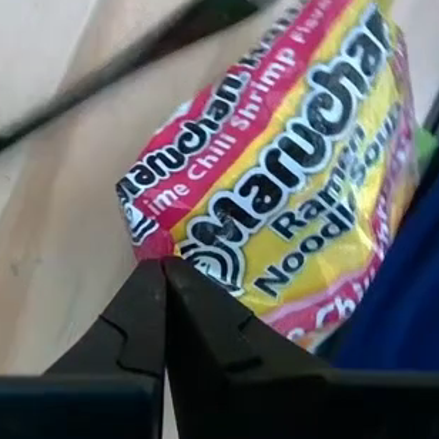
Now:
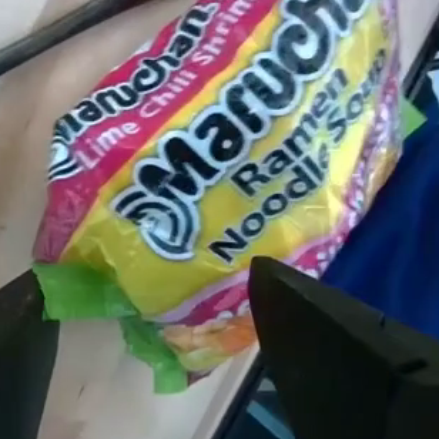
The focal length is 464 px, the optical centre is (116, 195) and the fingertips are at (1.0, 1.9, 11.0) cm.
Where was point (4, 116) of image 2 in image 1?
[37, 166]
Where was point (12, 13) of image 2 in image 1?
[37, 83]
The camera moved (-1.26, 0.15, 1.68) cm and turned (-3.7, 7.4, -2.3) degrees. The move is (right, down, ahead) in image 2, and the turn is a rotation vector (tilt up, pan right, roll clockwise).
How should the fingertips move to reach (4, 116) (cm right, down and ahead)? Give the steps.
Match in image 1: (37, 166)
Lens distortion: small
With the camera's turn undone = (37, 166) rotated by (3.7, -7.4, 2.3) degrees = (-25, 130)
Shift in x = -25 − 4 = -29 px
Pixels from centre = -25 − 116 = -141 px
Depth = (focal length × move right − pixels from centre × move ahead) / shift = (464 × (-1.26) − (-141) × 1.68) / (-29) = (-584.64 − (-236.88)) / (-29) = -347.76 / (-29) = 12.0 cm
Right of the camera = (x − centre x) × depth / focal length = (4 − 116) × 12.0 / 464 = -2.9 cm
Down from the camera = (y − centre y) × depth / focal length = (116 − 195) × 12.0 / 464 = -2.0 cm
Offset = (right, down, depth) − fingertips = (-2.9, -2.0, 12.0) − (1.0, 1.9, 11.0) = (-3.9, -3.9, 1.0) cm
If I closed now, would that point be between the fingertips? no
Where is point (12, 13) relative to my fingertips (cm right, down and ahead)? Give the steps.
Match in image 1: (37, 83)
Lens distortion: small
With the camera's turn undone = (37, 83) rotated by (3.7, -7.4, 2.3) degrees = (-23, 42)
Shift in x = -23 − 12 = -35 px
Pixels from centre = -23 − 116 = -139 px
Depth = (focal length × move right − pixels from centre × move ahead) / shift = (464 × (-1.26) − (-139) × 1.68) / (-35) = (-584.64 − (-233.52)) / (-35) = -351.12 / (-35) = 10.0 cm
Right of the camera = (x − centre x) × depth / focal length = (12 − 116) × 10.0 / 464 = -2.2 cm
Down from the camera = (y − centre y) × depth / focal length = (13 − 195) × 10.0 / 464 = -3.9 cm
Offset = (right, down, depth) − fingertips = (-2.2, -3.9, 10.0) − (1.0, 1.9, 11.0) = (-3.2, -5.8, -1.0) cm
If I closed now, would that point be between the fingertips? no
